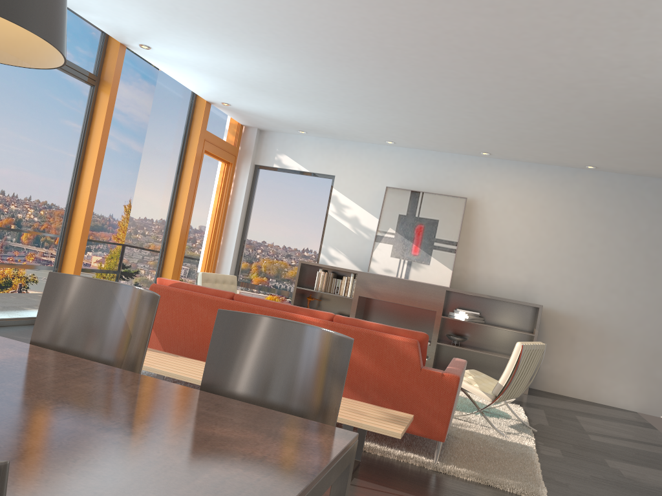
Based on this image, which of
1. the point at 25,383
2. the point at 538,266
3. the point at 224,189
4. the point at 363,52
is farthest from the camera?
the point at 224,189

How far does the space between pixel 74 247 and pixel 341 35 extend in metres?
3.62

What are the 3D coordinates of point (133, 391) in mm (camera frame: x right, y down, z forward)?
(-574, 433, 1667)

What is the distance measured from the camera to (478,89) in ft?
18.5

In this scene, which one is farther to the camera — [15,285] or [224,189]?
[224,189]

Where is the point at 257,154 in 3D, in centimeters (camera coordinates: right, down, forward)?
(-121, -146, 944)

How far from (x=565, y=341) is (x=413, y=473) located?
5134mm

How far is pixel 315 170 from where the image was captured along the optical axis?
9135mm

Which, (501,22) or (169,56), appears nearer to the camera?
(501,22)

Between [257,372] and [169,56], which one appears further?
[169,56]

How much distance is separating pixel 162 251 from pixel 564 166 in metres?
5.78

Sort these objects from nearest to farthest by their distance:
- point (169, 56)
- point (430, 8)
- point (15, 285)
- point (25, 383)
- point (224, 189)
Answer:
point (25, 383)
point (430, 8)
point (15, 285)
point (169, 56)
point (224, 189)

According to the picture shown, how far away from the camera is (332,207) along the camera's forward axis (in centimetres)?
900

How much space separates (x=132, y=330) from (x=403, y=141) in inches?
267

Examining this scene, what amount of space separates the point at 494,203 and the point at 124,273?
17.1 feet

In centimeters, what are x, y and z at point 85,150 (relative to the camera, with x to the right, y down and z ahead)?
(-269, -101, 626)

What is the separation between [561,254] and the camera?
8.02m

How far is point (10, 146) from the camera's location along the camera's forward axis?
5369 millimetres

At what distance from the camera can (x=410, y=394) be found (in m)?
3.72

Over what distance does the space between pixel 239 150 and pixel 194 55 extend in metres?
3.24

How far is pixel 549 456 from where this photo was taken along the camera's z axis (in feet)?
14.9

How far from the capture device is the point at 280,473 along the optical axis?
49.2 inches

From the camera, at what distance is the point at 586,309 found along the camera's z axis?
788cm
